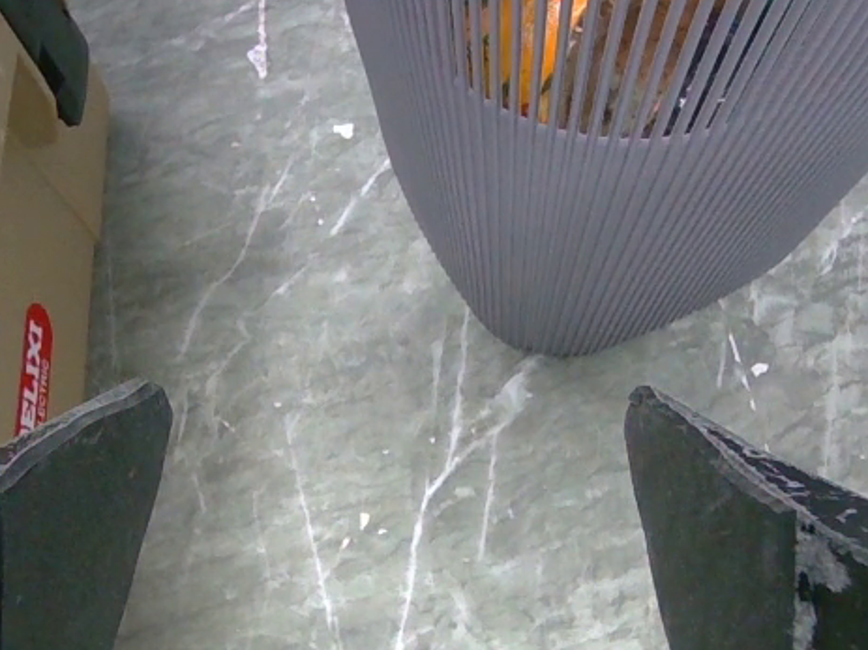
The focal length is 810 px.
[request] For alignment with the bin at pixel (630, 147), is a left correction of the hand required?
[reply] No.
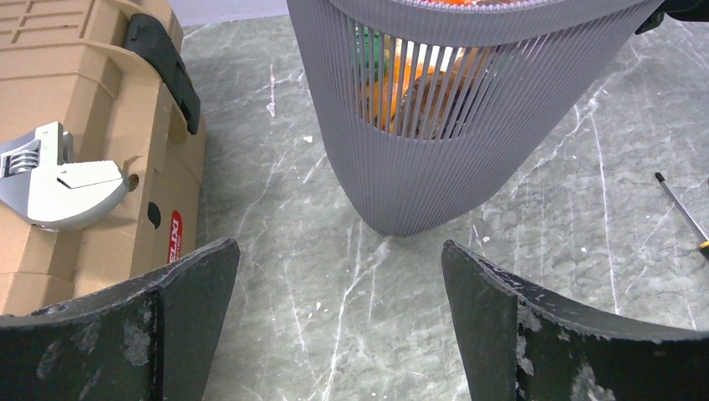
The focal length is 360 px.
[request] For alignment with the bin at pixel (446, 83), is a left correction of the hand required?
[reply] No.
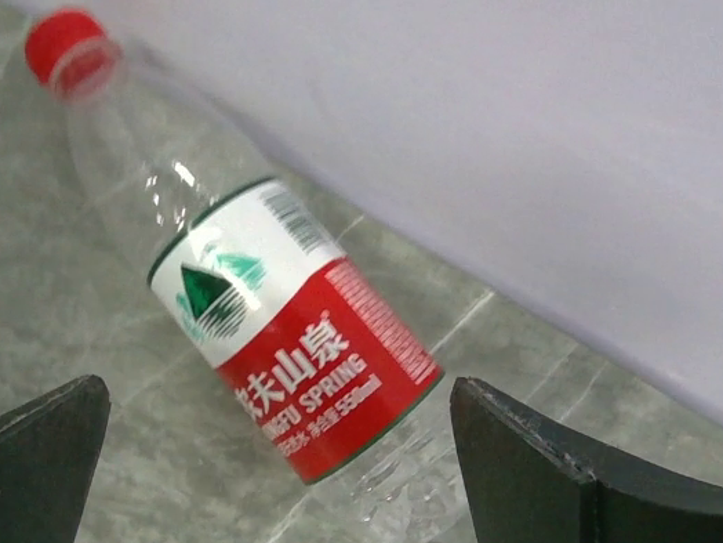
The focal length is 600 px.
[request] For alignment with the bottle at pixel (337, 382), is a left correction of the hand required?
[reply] No.
